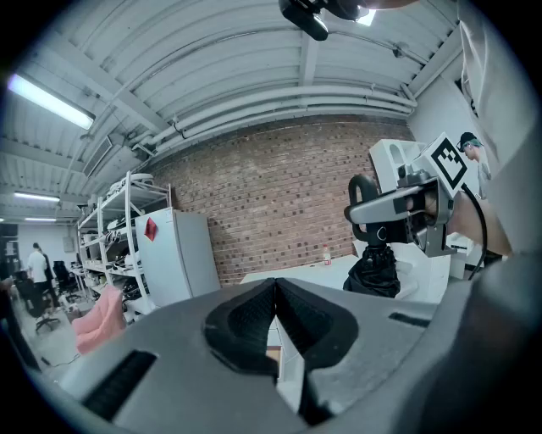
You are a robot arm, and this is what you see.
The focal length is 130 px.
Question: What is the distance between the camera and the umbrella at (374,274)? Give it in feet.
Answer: 0.5

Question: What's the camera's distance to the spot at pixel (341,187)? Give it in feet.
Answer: 4.5

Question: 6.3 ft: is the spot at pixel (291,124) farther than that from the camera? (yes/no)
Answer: No

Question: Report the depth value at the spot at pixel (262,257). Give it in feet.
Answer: 4.6

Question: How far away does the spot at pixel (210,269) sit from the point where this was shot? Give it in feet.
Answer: 4.1

